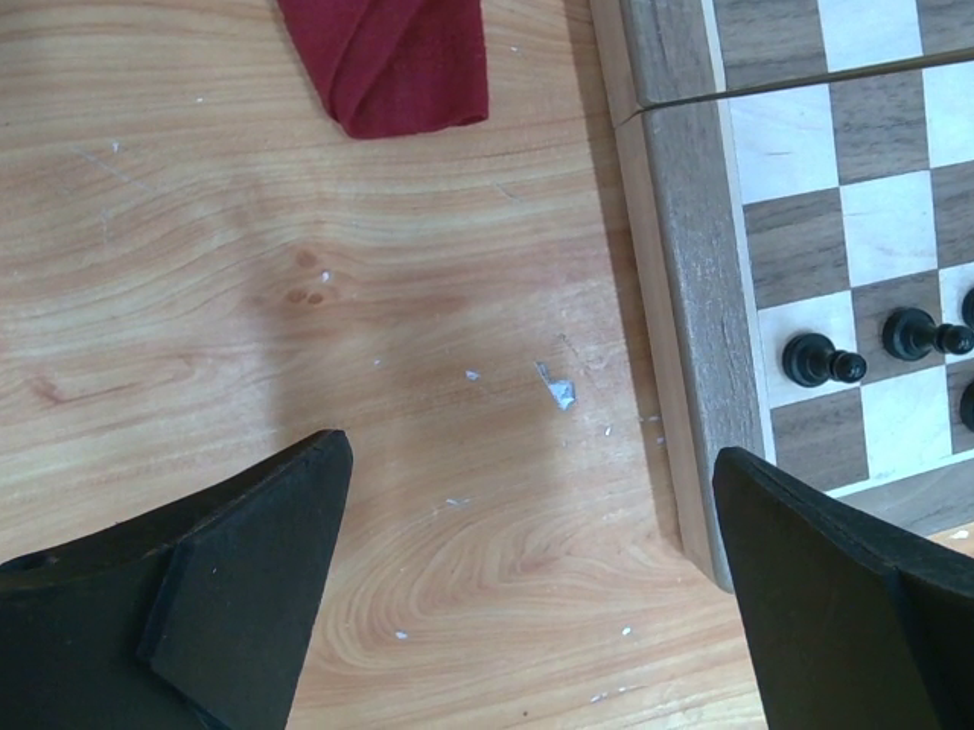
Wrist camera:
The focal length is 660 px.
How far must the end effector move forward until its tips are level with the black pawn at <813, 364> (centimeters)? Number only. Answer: 3.9
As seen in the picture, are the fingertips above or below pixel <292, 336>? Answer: below
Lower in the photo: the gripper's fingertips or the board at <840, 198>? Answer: the gripper's fingertips
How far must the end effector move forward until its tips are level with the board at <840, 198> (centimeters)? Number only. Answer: 7.8
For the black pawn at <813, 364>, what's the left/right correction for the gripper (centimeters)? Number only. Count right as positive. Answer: 7.8
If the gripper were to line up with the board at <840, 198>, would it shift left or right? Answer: right
